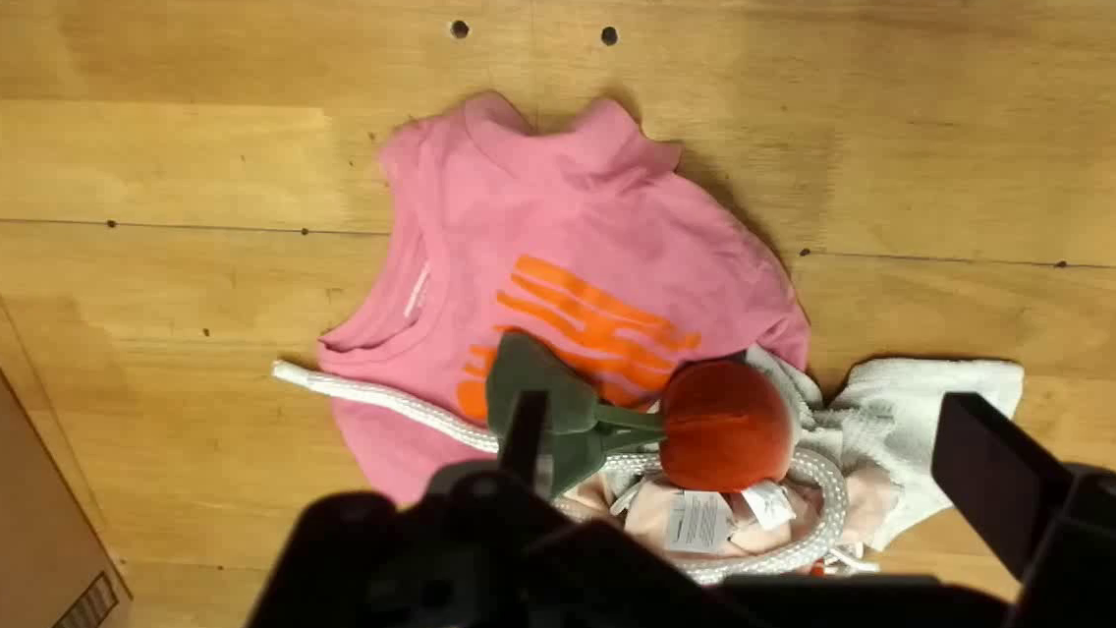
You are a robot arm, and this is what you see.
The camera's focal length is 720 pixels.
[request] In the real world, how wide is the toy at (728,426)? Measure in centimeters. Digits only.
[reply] 7.1
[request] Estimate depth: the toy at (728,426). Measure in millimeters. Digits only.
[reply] 383
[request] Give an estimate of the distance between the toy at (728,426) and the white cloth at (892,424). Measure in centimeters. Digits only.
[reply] 12.6
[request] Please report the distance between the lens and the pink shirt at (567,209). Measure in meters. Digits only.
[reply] 0.397
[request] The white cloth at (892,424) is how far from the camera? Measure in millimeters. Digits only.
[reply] 443
